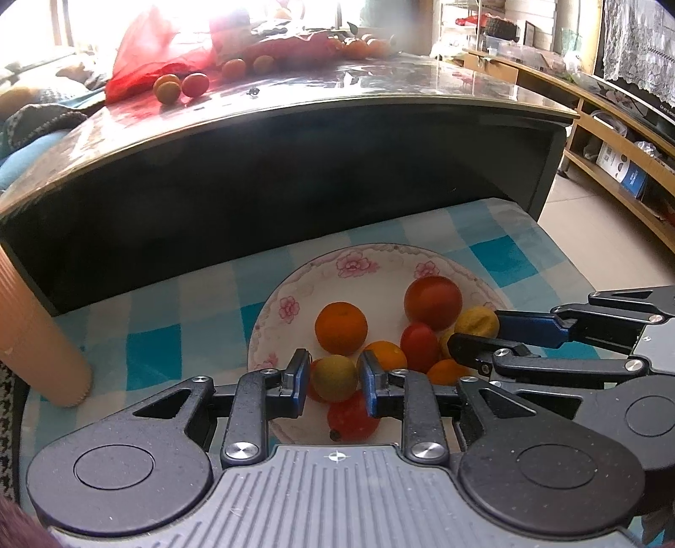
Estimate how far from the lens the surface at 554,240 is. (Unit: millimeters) 759 mm
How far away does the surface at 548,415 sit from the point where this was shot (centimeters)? 6.3 cm
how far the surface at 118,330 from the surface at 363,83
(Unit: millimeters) 319 mm
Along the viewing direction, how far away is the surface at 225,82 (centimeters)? 31.5 cm
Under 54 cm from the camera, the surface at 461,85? yes
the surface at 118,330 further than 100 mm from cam yes
